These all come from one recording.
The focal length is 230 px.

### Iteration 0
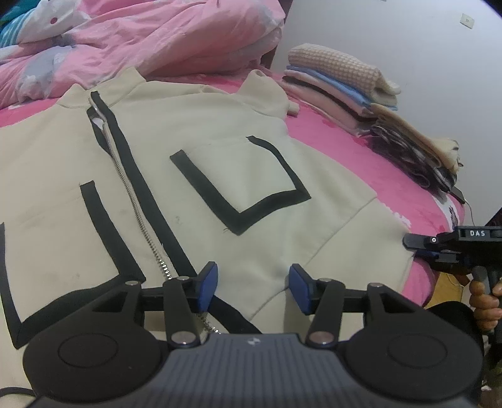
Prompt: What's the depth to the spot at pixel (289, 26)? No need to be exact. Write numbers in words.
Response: one thousand five hundred one millimetres

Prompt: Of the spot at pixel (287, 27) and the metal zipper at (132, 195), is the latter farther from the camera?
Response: no


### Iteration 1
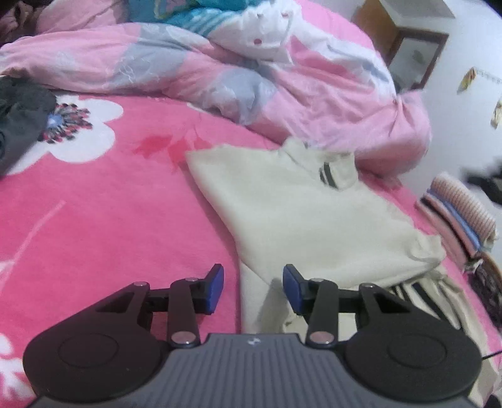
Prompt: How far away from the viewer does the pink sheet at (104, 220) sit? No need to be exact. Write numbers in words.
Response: one hundred fifty-seven millimetres

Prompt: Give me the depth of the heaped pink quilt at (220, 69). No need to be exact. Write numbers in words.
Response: four hundred seventy-one millimetres

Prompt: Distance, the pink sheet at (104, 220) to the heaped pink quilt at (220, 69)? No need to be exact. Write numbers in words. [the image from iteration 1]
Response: four hundred seventy millimetres

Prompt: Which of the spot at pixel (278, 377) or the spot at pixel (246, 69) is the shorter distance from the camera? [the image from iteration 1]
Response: the spot at pixel (278, 377)

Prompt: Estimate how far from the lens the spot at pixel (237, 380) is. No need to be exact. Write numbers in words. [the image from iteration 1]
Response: forty-six millimetres

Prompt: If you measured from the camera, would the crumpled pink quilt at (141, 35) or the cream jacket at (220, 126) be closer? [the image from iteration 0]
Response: the cream jacket

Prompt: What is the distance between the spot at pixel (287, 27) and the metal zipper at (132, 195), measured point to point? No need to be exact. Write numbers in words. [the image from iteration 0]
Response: two thousand one hundred twenty-three millimetres

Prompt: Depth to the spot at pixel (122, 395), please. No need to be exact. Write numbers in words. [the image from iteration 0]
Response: thirty-six millimetres

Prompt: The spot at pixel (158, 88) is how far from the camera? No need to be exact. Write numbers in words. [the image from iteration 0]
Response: three hundred thirty-four millimetres

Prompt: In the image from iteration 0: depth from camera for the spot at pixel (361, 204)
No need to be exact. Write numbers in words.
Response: two hundred thirty-nine millimetres

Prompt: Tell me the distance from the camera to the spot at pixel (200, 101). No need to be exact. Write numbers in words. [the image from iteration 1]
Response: four hundred sixty-two millimetres

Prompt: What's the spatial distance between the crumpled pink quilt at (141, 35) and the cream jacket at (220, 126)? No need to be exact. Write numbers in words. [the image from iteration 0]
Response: three hundred seventy millimetres

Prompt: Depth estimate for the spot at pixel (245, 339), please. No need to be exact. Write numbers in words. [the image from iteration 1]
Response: sixty-two millimetres

